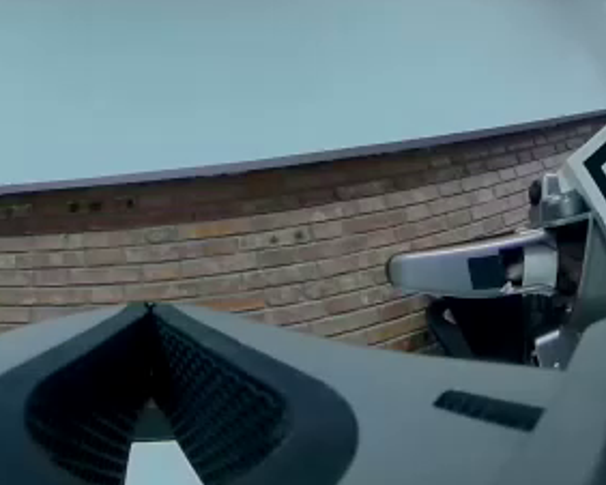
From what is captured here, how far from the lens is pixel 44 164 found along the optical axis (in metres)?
0.768

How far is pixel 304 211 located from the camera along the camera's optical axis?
1.194m

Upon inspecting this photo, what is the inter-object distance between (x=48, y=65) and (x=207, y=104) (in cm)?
64.0

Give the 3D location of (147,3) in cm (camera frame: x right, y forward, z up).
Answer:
(-55.8, 95.3, 95.5)

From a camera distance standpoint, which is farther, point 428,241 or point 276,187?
point 428,241

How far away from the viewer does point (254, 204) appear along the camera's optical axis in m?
1.136

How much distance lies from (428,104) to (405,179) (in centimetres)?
31.2

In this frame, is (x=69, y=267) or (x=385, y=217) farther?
(x=385, y=217)

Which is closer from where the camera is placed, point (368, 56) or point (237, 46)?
point (237, 46)

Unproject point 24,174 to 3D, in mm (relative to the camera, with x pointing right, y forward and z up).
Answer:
(-846, 742, 166)

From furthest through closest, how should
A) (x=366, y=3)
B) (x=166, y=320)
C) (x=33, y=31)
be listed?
(x=366, y=3) → (x=33, y=31) → (x=166, y=320)

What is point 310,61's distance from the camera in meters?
1.147

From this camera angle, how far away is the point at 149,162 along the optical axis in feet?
2.926

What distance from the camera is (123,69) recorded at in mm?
892

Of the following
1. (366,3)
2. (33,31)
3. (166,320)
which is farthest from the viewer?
(366,3)

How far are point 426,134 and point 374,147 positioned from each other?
242 mm

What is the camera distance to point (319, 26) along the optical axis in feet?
3.920

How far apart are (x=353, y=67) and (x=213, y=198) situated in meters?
0.749

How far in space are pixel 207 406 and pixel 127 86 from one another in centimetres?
112.1

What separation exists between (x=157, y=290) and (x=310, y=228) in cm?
55.7

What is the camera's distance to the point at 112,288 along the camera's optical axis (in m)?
0.939

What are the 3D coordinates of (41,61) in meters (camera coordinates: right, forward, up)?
(-0.918, 0.781, 0.640)

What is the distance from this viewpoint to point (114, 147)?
85.7 cm
